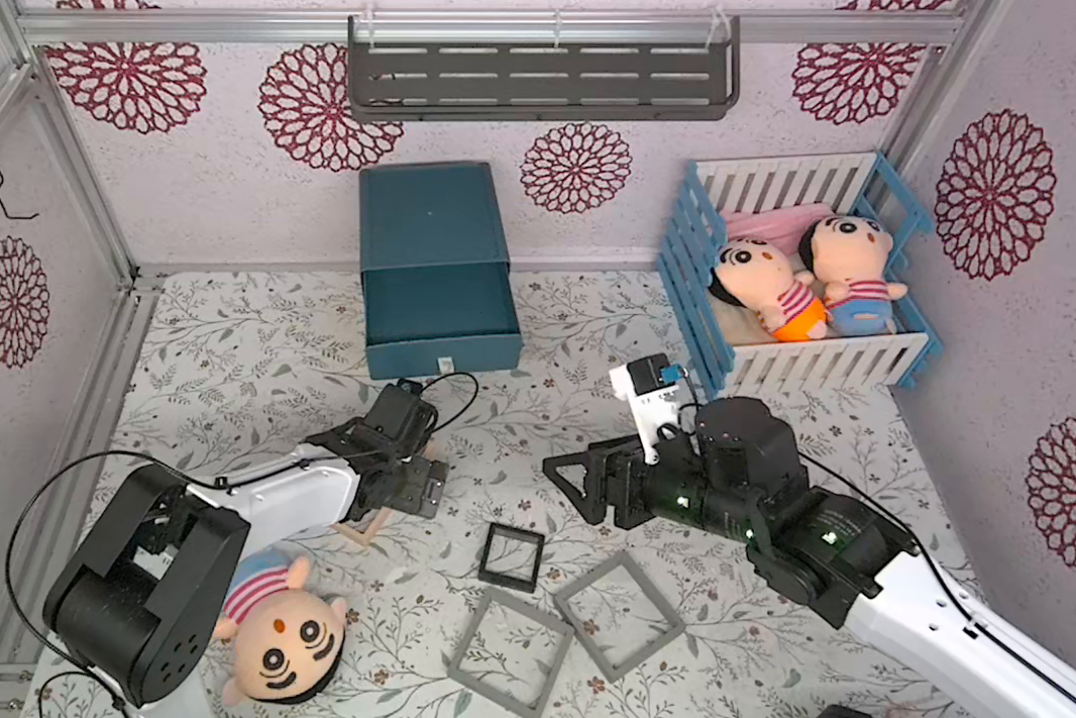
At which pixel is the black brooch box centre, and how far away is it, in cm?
(511, 556), 93.0 cm
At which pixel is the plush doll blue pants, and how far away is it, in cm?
(849, 252), 104.5 cm
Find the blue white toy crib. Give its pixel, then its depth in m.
(778, 271), 1.038 m
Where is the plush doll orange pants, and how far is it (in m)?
(754, 276), 1.049 m
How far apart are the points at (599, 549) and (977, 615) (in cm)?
48.3
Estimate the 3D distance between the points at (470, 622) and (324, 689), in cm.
17.7
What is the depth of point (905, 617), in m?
0.491
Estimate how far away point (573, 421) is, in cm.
105.2
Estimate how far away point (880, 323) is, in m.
1.033
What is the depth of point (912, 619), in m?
0.489
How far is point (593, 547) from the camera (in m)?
0.932
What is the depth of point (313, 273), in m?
1.242
